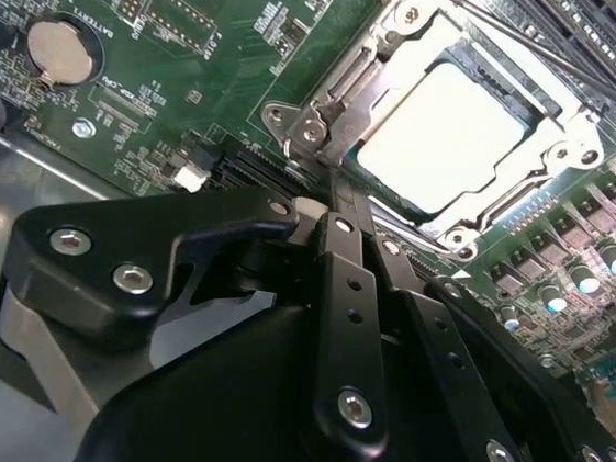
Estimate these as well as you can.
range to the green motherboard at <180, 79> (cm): 14
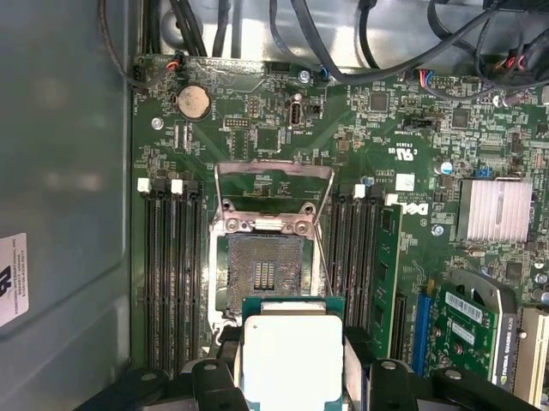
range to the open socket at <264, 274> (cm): 23
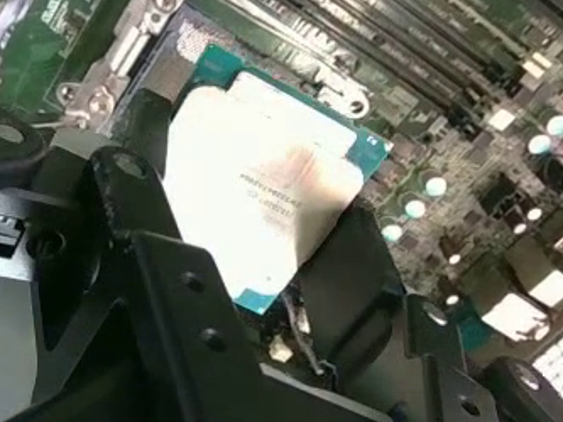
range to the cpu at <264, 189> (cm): 14
